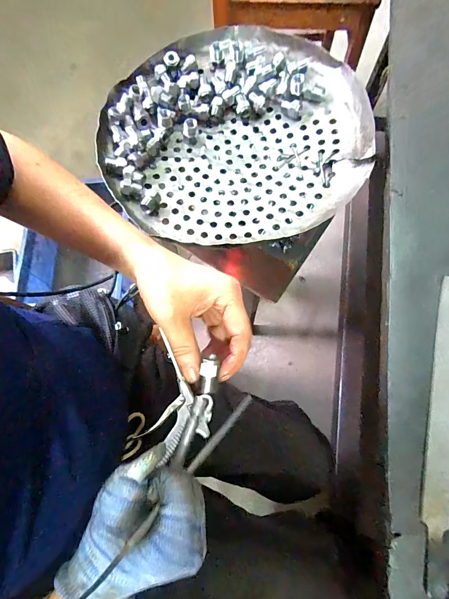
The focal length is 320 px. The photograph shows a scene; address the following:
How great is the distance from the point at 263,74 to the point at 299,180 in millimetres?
182

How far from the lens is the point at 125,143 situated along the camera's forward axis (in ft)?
1.559

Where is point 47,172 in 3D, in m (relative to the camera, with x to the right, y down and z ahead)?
(-0.155, -0.109, 0.284)

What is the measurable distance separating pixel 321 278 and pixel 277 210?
60.6cm

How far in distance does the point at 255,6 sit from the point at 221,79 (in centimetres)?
39.9

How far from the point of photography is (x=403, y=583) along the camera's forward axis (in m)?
0.264

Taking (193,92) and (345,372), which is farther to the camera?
(345,372)

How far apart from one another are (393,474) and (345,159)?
40.1 cm

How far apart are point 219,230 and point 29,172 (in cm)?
23.7

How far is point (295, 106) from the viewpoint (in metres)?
0.523

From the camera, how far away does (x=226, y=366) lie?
9.54 inches

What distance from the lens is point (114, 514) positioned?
0.186 m

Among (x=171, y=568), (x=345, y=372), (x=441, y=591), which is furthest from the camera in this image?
(x=345, y=372)

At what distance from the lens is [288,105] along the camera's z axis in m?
0.526

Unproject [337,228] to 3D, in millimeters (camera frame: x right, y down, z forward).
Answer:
(357, -217, 1052)

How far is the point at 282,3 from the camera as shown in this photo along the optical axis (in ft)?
2.534

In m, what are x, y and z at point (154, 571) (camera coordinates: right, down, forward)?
(-0.044, 0.170, 0.183)

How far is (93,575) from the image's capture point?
190mm

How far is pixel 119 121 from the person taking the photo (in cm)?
48.7

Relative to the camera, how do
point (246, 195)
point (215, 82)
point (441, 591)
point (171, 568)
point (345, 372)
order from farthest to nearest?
point (345, 372) → point (215, 82) → point (246, 195) → point (441, 591) → point (171, 568)

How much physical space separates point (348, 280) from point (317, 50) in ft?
1.571

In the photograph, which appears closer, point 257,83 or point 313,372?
point 257,83

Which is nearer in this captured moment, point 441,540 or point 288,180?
point 441,540
